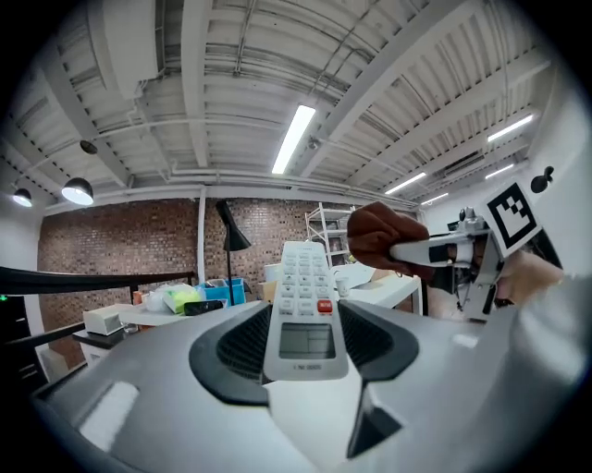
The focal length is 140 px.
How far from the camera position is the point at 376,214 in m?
0.178

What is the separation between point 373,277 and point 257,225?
2.259 meters

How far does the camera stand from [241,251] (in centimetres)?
242.5

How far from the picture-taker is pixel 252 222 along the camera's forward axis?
2630 mm

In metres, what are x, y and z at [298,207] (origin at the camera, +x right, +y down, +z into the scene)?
(-0.020, -0.585, 3.121)

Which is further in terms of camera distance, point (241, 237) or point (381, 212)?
point (241, 237)

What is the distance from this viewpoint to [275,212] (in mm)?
2875

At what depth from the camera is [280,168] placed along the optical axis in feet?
6.533

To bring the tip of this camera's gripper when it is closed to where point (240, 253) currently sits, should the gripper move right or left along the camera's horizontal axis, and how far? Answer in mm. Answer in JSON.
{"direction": "left", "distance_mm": 1075}

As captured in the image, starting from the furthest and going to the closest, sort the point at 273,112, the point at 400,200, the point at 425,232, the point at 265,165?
the point at 400,200 → the point at 265,165 → the point at 273,112 → the point at 425,232

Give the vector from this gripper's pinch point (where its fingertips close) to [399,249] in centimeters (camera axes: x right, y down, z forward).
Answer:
(11.9, -3.2, 4.6)

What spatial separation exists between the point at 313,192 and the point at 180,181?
9.442 ft

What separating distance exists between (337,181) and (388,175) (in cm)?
151.5

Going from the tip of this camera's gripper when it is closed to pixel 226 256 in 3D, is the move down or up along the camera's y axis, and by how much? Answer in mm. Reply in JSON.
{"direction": "down", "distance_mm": 356}

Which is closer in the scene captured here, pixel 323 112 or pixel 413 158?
pixel 323 112

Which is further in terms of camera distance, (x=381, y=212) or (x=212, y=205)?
(x=212, y=205)

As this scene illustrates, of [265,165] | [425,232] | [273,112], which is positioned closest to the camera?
[425,232]

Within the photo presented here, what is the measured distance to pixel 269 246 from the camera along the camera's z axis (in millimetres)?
2656

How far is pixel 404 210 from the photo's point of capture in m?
4.942

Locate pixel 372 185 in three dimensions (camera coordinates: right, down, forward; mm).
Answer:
(2285, -1508, 3975)

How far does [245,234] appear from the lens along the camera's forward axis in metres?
2.526

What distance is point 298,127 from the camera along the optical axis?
4.353 feet

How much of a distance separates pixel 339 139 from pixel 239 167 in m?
2.032

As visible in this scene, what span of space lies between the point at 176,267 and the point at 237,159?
2240 mm

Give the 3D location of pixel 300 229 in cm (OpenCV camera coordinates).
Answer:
(2.1, -8.0, 300.5)

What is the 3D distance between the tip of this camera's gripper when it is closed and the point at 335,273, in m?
1.063

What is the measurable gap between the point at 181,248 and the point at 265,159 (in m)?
2.253
